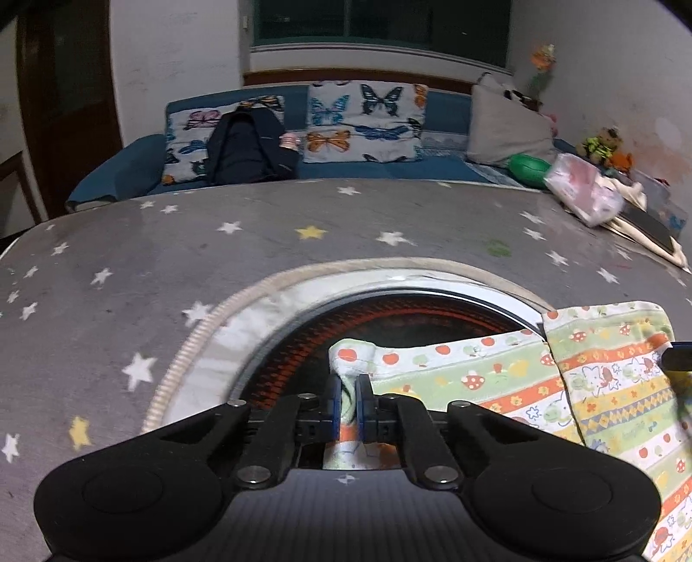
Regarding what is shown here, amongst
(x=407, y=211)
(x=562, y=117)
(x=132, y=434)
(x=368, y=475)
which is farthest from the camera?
(x=562, y=117)

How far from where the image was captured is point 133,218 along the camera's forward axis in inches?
12.94

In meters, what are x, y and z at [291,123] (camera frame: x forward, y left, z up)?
(1.438, 0.285, 0.921)

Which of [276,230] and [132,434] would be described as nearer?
[132,434]

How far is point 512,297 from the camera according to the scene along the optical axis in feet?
0.787

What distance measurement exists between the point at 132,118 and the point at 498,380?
6.879 feet

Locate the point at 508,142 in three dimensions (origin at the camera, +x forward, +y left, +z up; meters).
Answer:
(1.464, -0.894, 0.900)

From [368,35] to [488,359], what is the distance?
2.585m

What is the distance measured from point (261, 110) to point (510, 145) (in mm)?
1312

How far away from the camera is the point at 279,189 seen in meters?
0.374

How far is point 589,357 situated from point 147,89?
2.099 meters

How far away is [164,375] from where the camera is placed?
17.3cm

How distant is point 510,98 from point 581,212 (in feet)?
5.699

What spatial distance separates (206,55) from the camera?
4.007 ft

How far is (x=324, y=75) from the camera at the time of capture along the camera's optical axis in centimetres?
158.7

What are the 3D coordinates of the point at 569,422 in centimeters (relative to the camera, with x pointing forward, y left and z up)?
(15.5, -13.7, -7.3)

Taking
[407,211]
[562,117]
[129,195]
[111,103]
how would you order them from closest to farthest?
[407,211] < [129,195] < [111,103] < [562,117]

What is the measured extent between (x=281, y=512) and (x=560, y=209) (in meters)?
0.510

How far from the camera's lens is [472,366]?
0.186 m

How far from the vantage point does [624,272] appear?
11.07 inches

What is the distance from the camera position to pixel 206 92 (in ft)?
4.504

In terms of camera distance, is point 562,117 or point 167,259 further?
point 562,117

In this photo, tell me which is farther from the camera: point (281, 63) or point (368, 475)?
point (281, 63)
